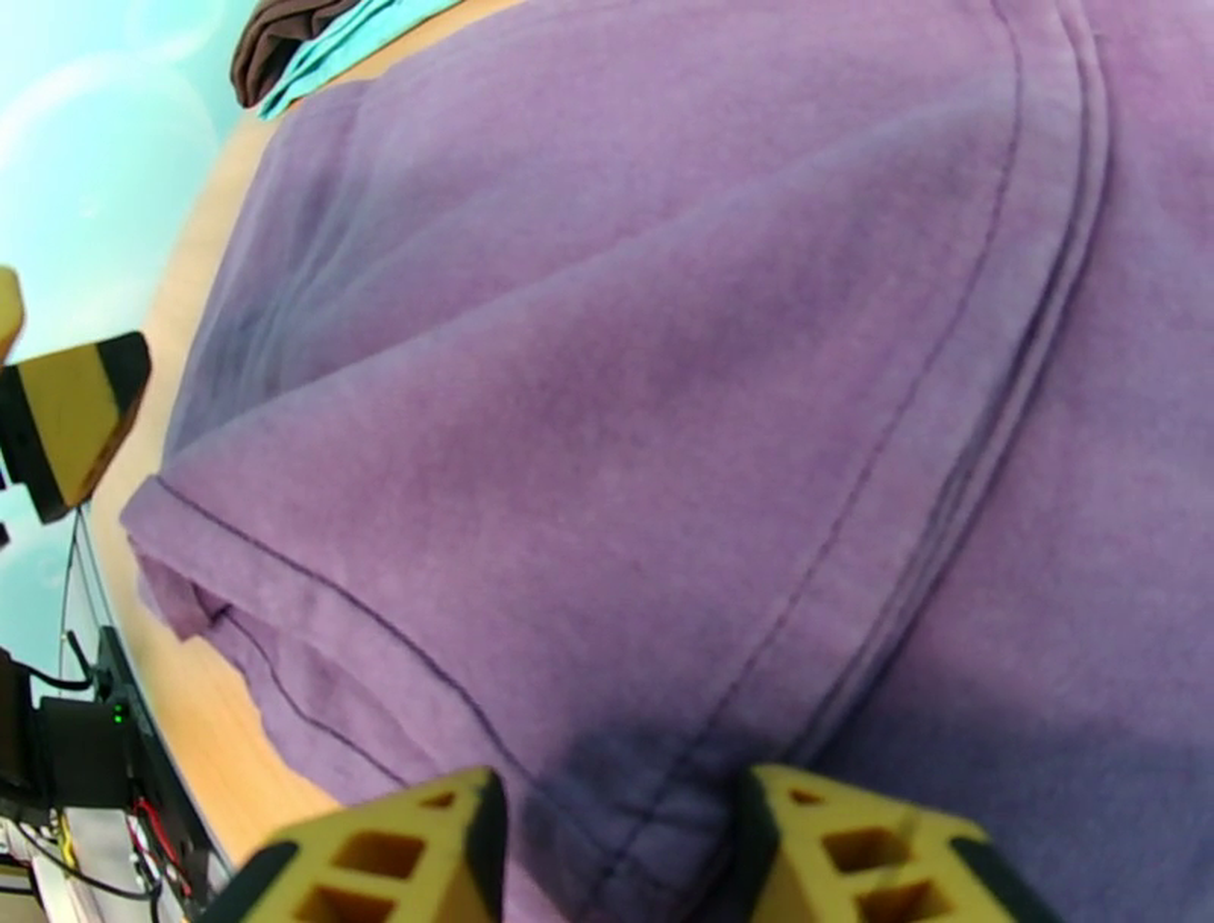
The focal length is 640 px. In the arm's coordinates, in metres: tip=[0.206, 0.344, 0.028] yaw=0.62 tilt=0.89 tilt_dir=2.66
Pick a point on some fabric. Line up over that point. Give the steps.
Fabric: pixel (630, 331)
Going straight down, the gripper lands at: (656, 788)
Gap right in the image ≈ 0.002 m
Gap up in the image ≈ 0.076 m
Image right, in the arm's axes = (cos(yaw), sin(yaw)) = (cos(0.62), sin(0.62)) = (0.814, 0.581)
Image up, in the arm's axes = (-sin(yaw), cos(yaw)) = (-0.581, 0.814)
Move = gap right × image right + gap up × image up = 0.002 × (0.814, 0.581) + 0.076 × (-0.581, 0.814) = (-0.043, 0.063) m
New position = tip + move = (0.206, 0.344) + (-0.043, 0.063) = (0.163, 0.407) m
Length of the move = √((-0.043)² + 0.063²) = 0.076 m
Lined up already (within 0.02 m)? 0.076 ≥ 0.02, so no
